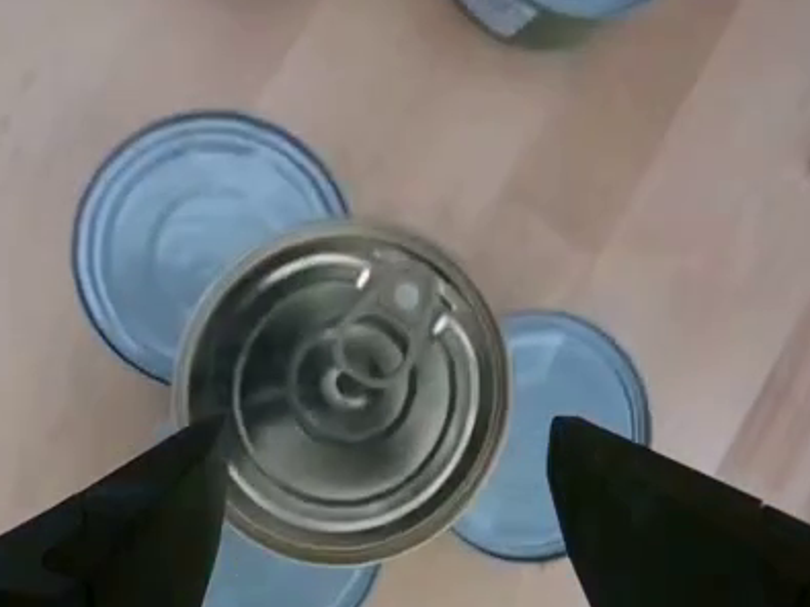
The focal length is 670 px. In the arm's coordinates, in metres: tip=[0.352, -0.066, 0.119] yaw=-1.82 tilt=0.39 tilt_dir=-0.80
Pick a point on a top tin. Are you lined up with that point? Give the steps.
Top tin: at (345, 390)
Spot straight below the gripper: (303, 399)
Offset right in the picture ≈ 0.011 m
Offset up in the picture ≈ 0.002 m
Picture right, in the arm's axes = (cos(yaw), sin(yaw)) = (cos(-1.82), sin(-1.82)) = (-0.247, -0.969)
Picture up, in the arm's axes = (-sin(yaw), cos(yaw)) = (0.969, -0.247)
Move = offset right · picture right + offset up · picture up = 0.011 · (-0.247, -0.969) + 0.002 · (0.969, -0.247) = (-0.001, -0.011) m
Goal = tip + move = (0.352, -0.066) + (-0.001, -0.011) = (0.351, -0.077) m
Length of the move = √((-0.001)² + (-0.011)²) = 0.011 m
Lined up (within 0.02 m)? 0.011 < 0.02, so yes
